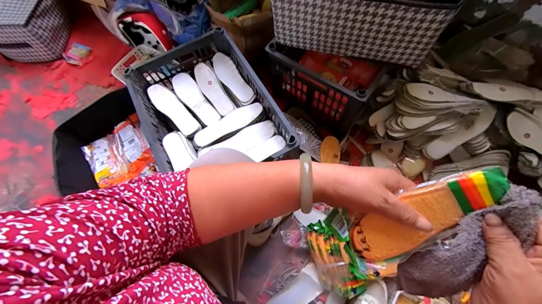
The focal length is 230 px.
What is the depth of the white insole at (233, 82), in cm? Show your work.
Opposite edges: (215, 54), (249, 103)
True size ≈ 19.9 cm
Size in pixels = sqrt((249 - 215)^2 + (103 - 54)^2) = 60 px
Distance from the camera = focal length * true size / size in pixels = 230 * 19.9 / 60 = 76.3 cm
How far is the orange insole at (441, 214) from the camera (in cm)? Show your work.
Opposite edges: (357, 265), (499, 167)
True size ≈ 18.8 cm
Size in pixels = sqrt((499 - 357)^2 + (265 - 167)^2) = 173 px
Distance from the camera = focal length * true size / size in pixels = 230 * 18.8 / 173 = 25.0 cm
